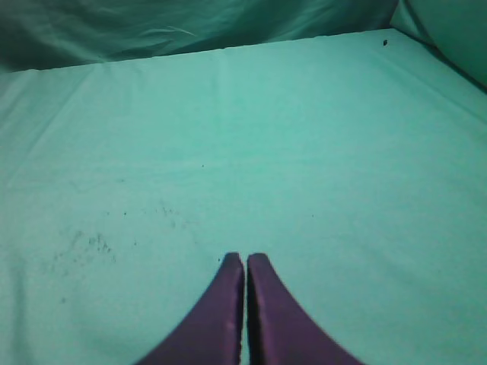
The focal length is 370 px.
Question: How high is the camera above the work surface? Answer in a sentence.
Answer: The camera is at 22.6 centimetres.

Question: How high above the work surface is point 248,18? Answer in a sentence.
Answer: Its height is 3.2 centimetres.

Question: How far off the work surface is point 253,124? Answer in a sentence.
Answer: It's 0.0 centimetres up.

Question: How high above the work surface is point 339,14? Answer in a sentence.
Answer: It's 1.7 centimetres up.

